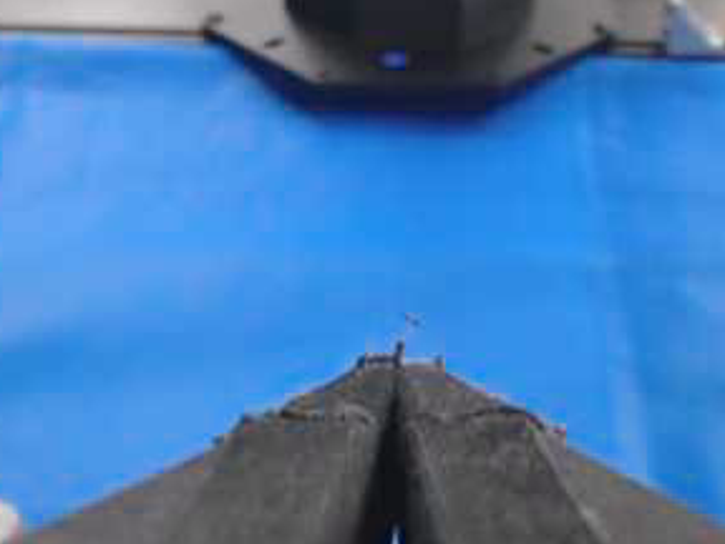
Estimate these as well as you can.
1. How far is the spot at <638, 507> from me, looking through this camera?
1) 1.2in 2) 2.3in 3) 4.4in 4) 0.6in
3) 4.4in
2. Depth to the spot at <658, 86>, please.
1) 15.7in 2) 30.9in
2) 30.9in
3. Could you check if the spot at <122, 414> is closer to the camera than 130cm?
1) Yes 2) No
1) Yes
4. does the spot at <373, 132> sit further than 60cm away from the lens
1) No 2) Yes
2) Yes
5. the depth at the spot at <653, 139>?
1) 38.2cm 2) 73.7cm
2) 73.7cm
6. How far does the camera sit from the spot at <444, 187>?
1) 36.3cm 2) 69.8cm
2) 69.8cm
